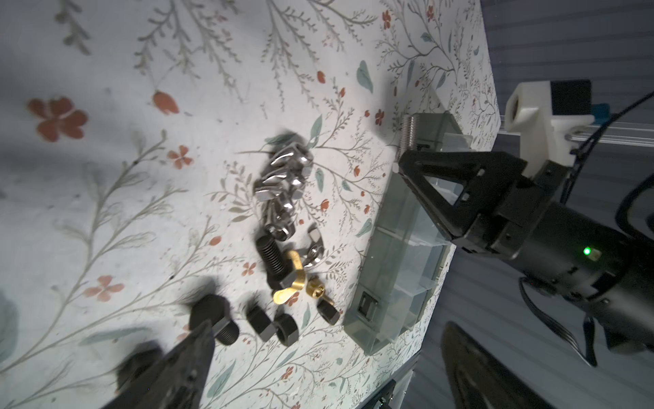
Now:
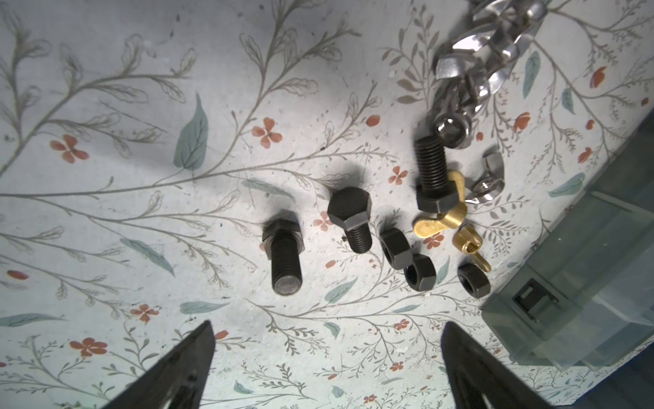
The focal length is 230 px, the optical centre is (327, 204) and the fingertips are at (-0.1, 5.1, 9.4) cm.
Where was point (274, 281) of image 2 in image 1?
out of view
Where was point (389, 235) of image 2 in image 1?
[253, 316]
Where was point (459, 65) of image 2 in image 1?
[270, 194]
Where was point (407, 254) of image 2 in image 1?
[269, 327]
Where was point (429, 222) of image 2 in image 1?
[283, 290]
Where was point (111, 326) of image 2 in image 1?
out of view
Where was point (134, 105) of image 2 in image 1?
out of view
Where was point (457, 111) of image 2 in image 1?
[276, 221]
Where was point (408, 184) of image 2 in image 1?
[259, 270]
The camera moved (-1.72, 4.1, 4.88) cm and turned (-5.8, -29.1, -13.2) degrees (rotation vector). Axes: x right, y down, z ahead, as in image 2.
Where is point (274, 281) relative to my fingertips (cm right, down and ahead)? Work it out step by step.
In image 1: out of view, so can't triangulate
Depth: about 11.2 cm
Right of the camera: about -2.6 cm
Down from the camera: about 3.5 cm
From the fingertips = (right, down, depth) - fingertips = (-2.6, 3.5, 11.2) - (-0.1, 5.1, 9.4) = (-2.5, -1.6, 1.8) cm
Is that point where the fingertips would close? no
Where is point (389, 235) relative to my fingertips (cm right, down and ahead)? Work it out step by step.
In image 1: (253, 316)
Lens distortion: small, but non-square pixels can throw off triangulation
Depth: about 15.3 cm
Right of the camera: about 4.1 cm
Down from the camera: about 1.9 cm
From the fingertips = (right, down, depth) - fingertips = (4.1, 1.9, 15.3) - (-0.1, 5.1, 9.4) = (4.2, -3.2, 5.9) cm
Is that point where the fingertips would close? no
